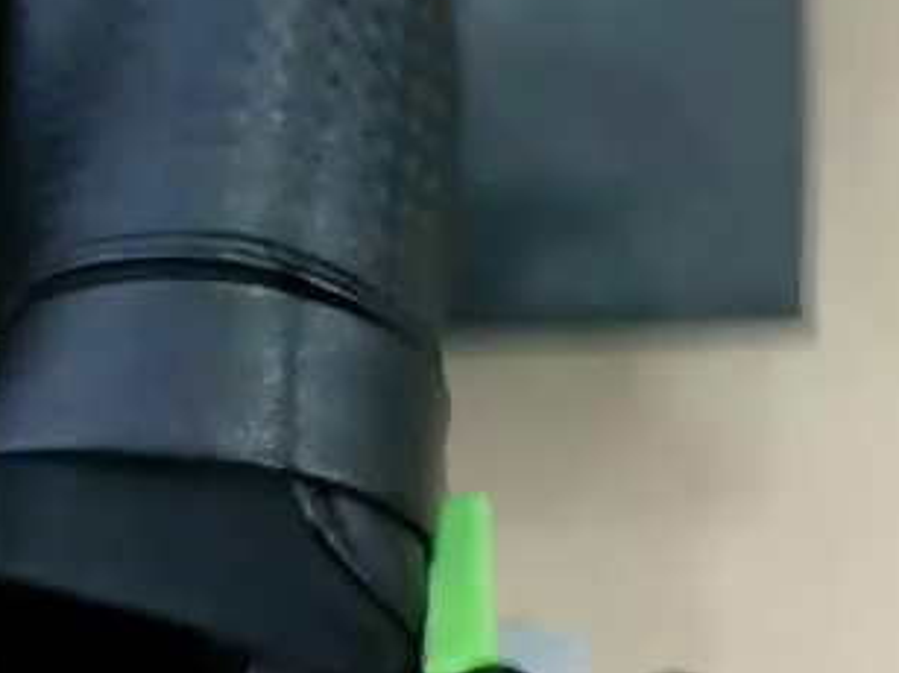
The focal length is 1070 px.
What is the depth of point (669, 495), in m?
0.361
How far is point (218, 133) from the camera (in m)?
0.130
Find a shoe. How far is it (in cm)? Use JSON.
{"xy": [200, 469], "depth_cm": 11.4}
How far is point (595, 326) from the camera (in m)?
0.306
